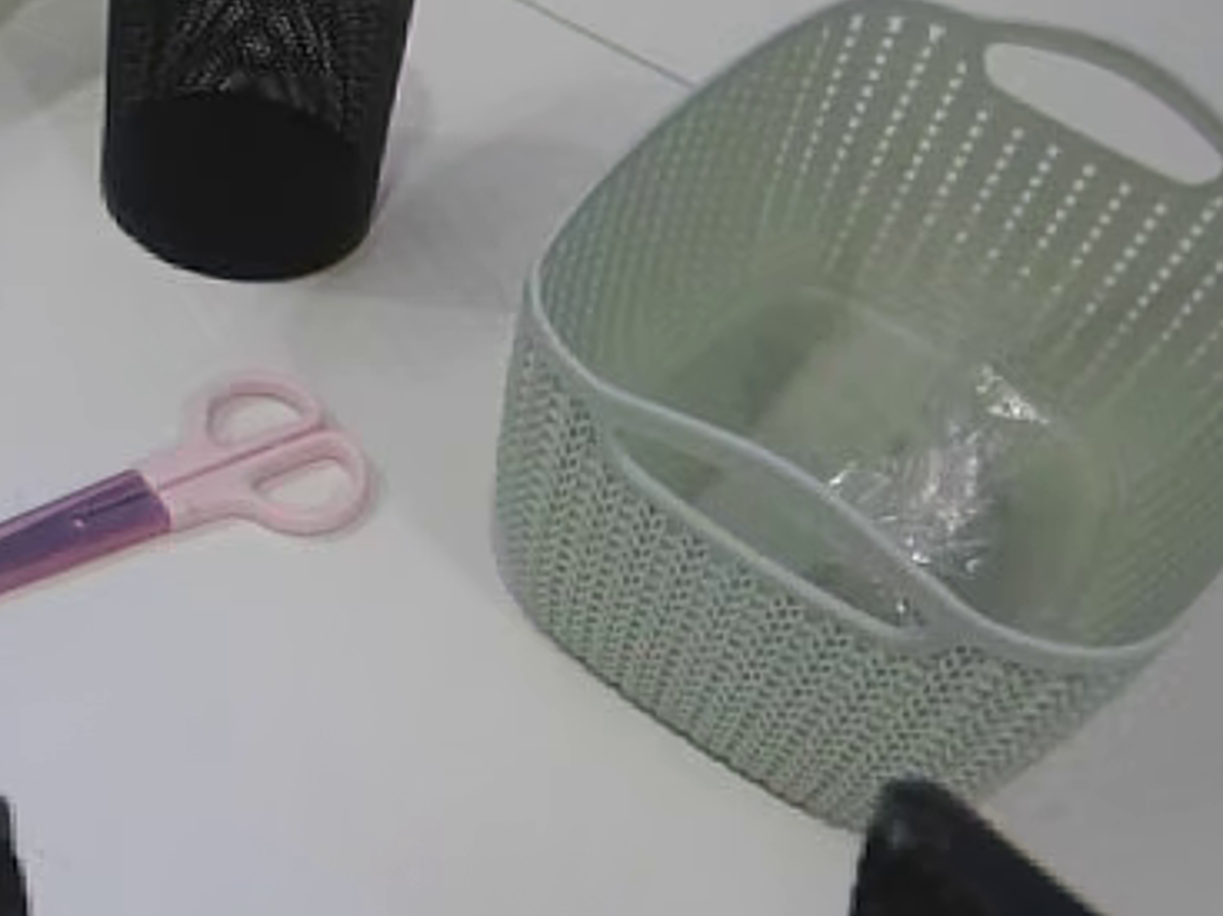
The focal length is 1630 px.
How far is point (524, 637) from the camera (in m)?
0.39
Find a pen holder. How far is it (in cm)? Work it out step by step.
Position in the image: (261, 24)
Edge pixels: (107, 30), (407, 36)
Size in the image = sqrt((407 - 107)^2 + (36 - 30)^2) = 300 px
Real size ≈ 7.7 cm
Depth = focal length * real size / size in the image = 1630 * 7.7 / 300 = 41.8 cm
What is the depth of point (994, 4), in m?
0.65
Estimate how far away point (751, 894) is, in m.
0.35
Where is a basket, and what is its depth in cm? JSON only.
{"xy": [714, 554], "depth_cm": 32.2}
